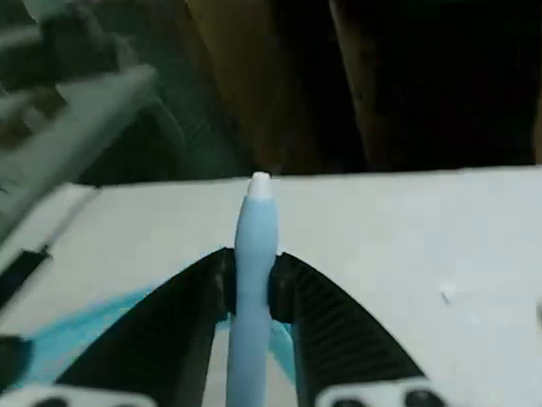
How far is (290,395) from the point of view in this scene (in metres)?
0.364

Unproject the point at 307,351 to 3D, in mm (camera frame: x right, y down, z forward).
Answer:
(7, 30, 93)

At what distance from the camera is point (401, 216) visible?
47.6cm

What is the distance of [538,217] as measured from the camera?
0.421 meters

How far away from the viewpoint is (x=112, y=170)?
1.027 m

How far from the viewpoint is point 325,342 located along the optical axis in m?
0.095

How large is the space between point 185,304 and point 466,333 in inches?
12.50

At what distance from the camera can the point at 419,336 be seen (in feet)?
1.216

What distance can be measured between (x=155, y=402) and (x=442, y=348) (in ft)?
1.079

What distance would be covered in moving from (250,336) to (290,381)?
0.258 metres

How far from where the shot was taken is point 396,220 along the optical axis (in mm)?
474

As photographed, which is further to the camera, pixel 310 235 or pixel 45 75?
pixel 45 75

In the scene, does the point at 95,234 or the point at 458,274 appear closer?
the point at 458,274

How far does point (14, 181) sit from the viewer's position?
814 millimetres

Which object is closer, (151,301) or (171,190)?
(151,301)

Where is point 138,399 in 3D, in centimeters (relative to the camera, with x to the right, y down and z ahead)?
(-2.2, 3.3, 7.7)

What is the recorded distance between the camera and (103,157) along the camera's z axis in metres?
1.001

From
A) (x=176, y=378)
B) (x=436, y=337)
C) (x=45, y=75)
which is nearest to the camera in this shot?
(x=176, y=378)

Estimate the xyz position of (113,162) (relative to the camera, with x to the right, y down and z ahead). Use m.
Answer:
(-0.357, -0.092, 1.026)

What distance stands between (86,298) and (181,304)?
481 millimetres

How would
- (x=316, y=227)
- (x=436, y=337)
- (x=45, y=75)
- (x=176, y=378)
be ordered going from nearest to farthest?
(x=176, y=378) → (x=436, y=337) → (x=316, y=227) → (x=45, y=75)

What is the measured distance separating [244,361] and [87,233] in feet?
1.841

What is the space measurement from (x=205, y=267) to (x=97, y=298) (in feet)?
1.499
